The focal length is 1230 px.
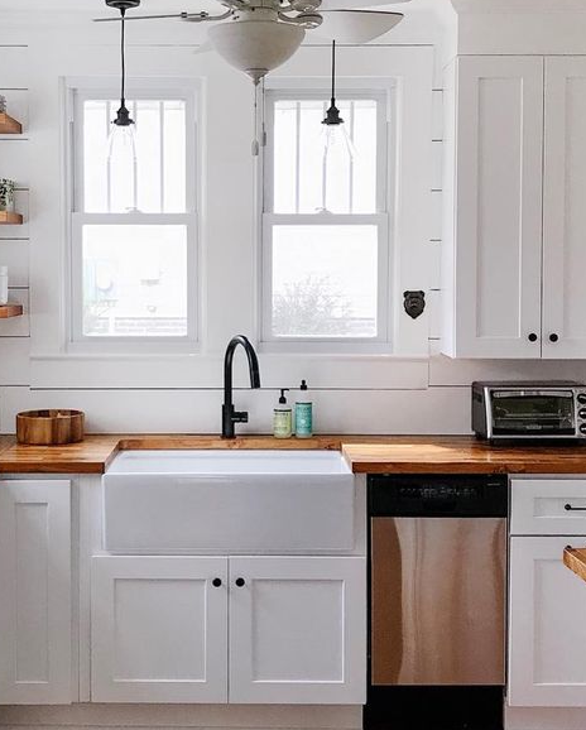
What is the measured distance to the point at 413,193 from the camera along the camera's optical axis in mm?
4574

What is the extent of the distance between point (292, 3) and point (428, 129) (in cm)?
176

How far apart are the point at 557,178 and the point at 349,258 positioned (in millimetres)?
823

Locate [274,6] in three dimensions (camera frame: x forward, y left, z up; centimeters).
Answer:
(289, 4, 83)

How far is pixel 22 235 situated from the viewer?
14.9 ft

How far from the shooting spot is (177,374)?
458cm

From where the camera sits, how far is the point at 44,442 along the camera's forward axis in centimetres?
424

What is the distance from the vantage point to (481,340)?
4.30m

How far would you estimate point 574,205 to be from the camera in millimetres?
4287

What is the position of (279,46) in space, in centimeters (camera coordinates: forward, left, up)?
(293, 3, 75)

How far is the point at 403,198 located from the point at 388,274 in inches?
11.3

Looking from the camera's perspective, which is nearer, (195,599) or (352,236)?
(195,599)

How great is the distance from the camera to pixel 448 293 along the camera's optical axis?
4.39m

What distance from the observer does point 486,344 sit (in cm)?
431

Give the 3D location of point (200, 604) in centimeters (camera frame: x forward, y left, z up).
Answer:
(395, 30, -78)

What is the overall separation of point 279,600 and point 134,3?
1942 mm

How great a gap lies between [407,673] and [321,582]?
417 millimetres

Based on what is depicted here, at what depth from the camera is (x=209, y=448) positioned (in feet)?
14.3

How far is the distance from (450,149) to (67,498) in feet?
5.92

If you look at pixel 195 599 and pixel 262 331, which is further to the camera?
pixel 262 331
